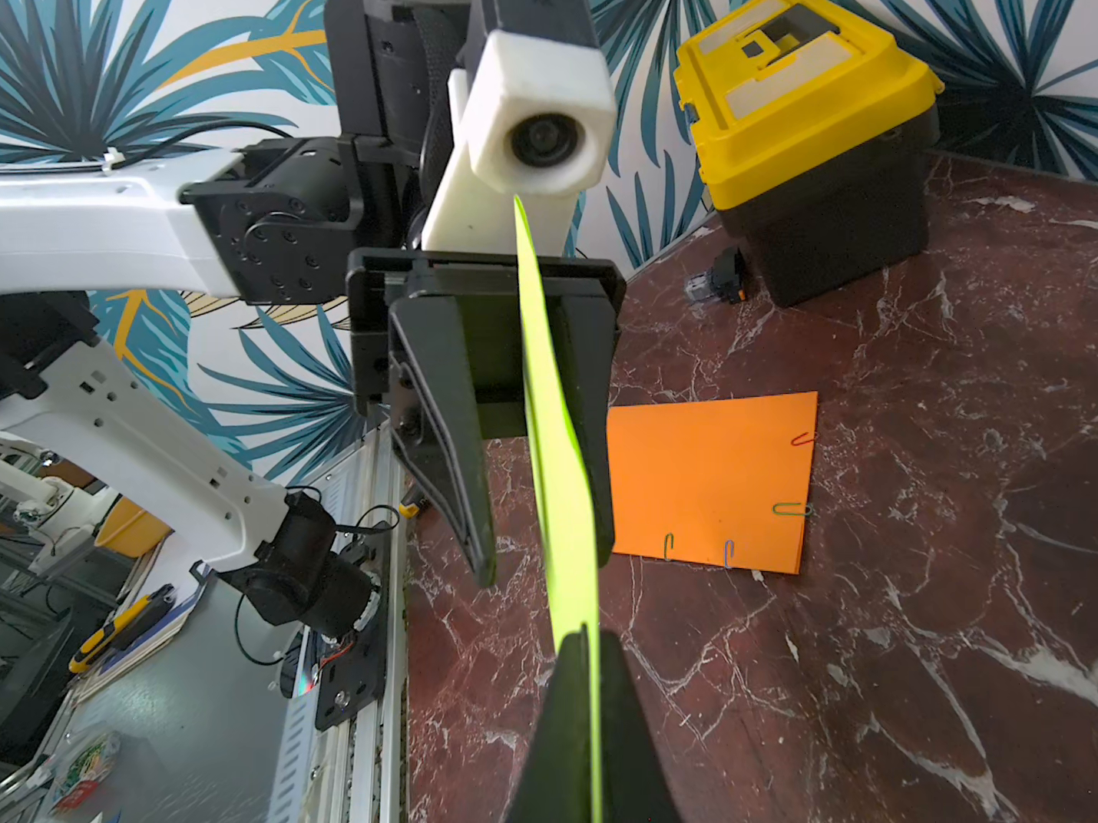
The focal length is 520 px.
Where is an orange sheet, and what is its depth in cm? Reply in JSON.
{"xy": [709, 464], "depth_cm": 44.2}
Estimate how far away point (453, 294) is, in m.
0.170
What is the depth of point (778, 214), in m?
0.436
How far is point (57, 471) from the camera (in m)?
1.146
